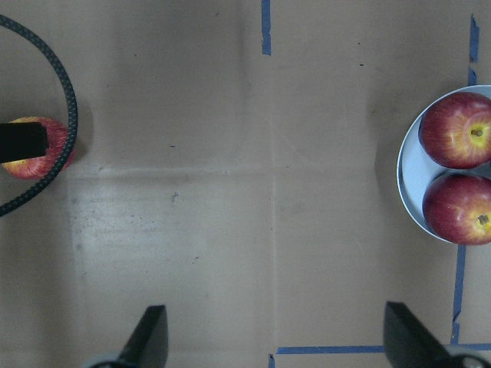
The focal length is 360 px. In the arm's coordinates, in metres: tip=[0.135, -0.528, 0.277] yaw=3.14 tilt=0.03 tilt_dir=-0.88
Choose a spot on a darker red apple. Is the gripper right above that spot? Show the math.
Darker red apple: at (457, 198)
Where the gripper would land: (262, 213)
Offset right in the image ≈ 0.198 m
Offset up in the image ≈ 0.021 m
Image right, in the arm's axes = (cos(yaw), sin(yaw)) = (cos(3.14), sin(3.14)) = (-1.000, 0.002)
Image up, in the arm's axes = (-sin(yaw), cos(yaw)) = (-0.002, -1.000)
Move = offset right × image right + offset up × image up = 0.198 × (-1.000, 0.002) + 0.021 × (-0.002, -1.000) = (-0.198, -0.021) m
Target = tip + move = (0.135, -0.528) + (-0.198, -0.021) = (-0.063, -0.549) m
Distance to move = √((-0.198)² + (-0.021)²) = 0.199 m
Lined up (within 0.02 m)? 0.199 ≥ 0.02, so no
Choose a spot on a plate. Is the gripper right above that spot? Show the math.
Plate: at (418, 170)
Where the gripper would land: (262, 213)
Offset right in the image ≈ 0.181 m
Offset up in the image ≈ 0.048 m
Image right, in the arm's axes = (cos(yaw), sin(yaw)) = (cos(3.14), sin(3.14)) = (-1.000, 0.002)
Image up, in the arm's axes = (-sin(yaw), cos(yaw)) = (-0.002, -1.000)
Move = offset right × image right + offset up × image up = 0.181 × (-1.000, 0.002) + 0.048 × (-0.002, -1.000) = (-0.181, -0.048) m
Target = tip + move = (0.135, -0.528) + (-0.181, -0.048) = (-0.046, -0.576) m
Distance to move = √((-0.181)² + (-0.048)²) = 0.187 m
Lined up (within 0.02 m)? 0.187 ≥ 0.02, so no
